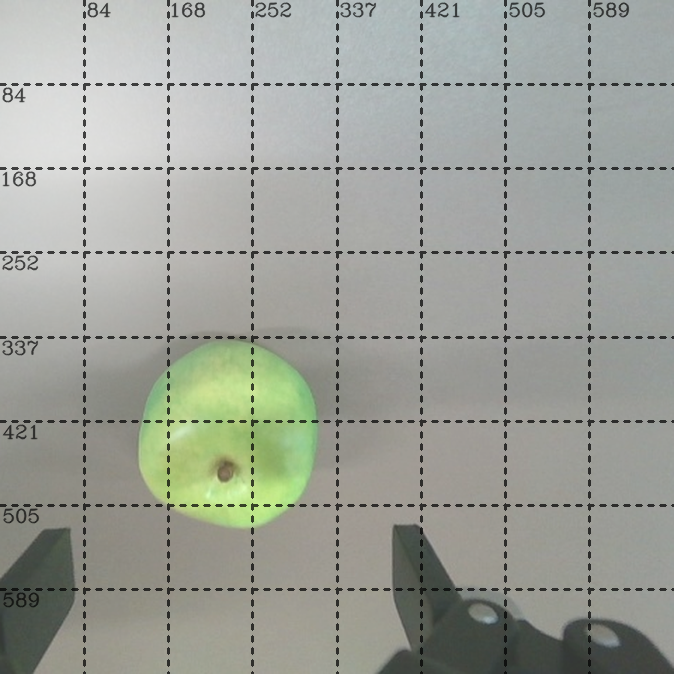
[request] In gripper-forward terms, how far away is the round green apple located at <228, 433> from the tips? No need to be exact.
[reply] roughly 2 inches
